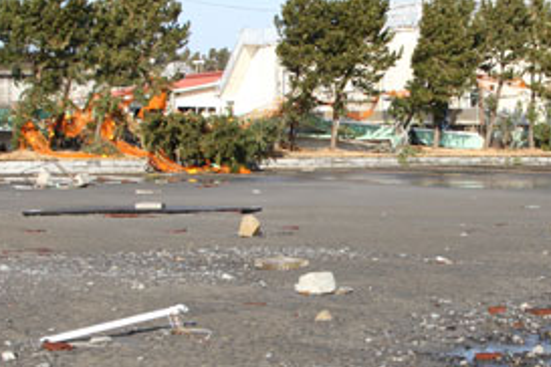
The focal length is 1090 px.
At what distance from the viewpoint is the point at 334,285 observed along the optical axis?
11173 mm

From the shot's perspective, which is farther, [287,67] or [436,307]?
[287,67]

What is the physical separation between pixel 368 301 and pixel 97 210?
39.4ft

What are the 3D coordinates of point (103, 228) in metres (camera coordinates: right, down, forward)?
(-2.83, 0.76, 18.67)

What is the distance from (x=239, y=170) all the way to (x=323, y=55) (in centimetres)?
1032

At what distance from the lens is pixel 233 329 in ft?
30.5

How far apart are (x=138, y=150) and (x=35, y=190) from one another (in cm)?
1774

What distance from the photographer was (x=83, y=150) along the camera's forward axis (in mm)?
47203

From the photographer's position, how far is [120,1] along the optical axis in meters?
47.7

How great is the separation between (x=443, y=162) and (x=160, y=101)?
13.9 meters

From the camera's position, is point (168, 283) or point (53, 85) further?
point (53, 85)

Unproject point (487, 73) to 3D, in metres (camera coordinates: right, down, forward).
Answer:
(12.25, -6.40, 62.47)

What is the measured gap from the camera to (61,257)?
1444 centimetres

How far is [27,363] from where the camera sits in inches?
321

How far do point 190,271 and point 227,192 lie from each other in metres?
16.6

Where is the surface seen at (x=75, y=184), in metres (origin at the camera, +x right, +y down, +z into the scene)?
(-5.71, 0.04, 32.46)

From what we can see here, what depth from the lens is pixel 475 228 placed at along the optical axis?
18.6 m

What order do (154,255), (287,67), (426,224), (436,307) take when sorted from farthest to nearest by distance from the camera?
(287,67) > (426,224) > (154,255) > (436,307)

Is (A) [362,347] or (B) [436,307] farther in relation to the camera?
(B) [436,307]

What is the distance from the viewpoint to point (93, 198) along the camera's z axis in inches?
1050

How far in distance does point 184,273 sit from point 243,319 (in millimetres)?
3158

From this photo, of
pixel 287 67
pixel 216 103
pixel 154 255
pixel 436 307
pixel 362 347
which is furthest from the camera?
pixel 216 103

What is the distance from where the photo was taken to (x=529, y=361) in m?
7.96
